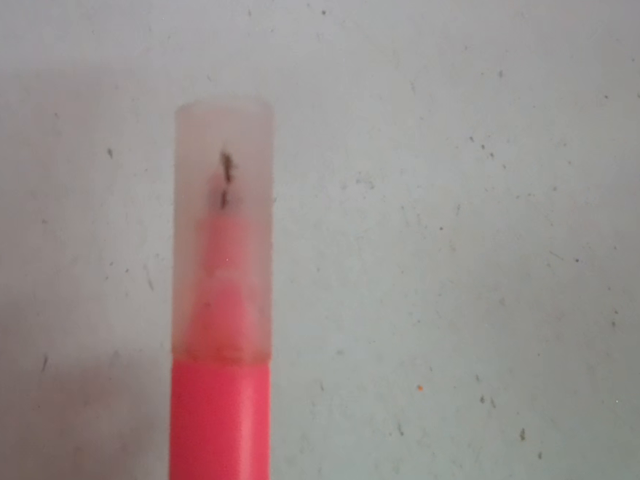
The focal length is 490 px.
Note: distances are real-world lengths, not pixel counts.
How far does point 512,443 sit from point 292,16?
0.535ft

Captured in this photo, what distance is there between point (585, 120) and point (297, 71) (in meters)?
0.16

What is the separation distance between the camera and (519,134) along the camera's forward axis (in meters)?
0.24

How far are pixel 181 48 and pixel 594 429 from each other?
0.20m

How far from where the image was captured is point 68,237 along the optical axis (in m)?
0.12

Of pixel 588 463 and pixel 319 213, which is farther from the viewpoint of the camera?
pixel 588 463

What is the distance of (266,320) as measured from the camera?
0.07 metres

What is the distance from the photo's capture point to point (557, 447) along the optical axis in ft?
0.66

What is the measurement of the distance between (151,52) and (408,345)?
124 millimetres

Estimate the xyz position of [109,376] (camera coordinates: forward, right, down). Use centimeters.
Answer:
(11.8, -5.5, 3.3)

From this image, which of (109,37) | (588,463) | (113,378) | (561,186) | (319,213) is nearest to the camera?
(113,378)

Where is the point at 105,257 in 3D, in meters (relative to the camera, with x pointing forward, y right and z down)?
(0.124, -0.059, 0.004)

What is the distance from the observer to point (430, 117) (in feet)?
0.69

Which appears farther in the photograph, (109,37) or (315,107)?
(315,107)

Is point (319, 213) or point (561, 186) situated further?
point (561, 186)

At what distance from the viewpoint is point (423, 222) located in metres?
0.19

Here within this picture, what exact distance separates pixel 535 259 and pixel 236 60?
0.464ft

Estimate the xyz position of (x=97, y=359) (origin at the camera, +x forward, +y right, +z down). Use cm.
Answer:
(11.7, -5.8, 2.9)

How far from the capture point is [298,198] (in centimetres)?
16.5

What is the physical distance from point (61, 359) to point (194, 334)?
6.7 cm

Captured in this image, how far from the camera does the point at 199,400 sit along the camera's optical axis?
6.6 centimetres

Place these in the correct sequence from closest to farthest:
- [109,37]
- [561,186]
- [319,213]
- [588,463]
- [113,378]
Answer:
1. [113,378]
2. [109,37]
3. [319,213]
4. [588,463]
5. [561,186]

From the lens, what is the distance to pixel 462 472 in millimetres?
174
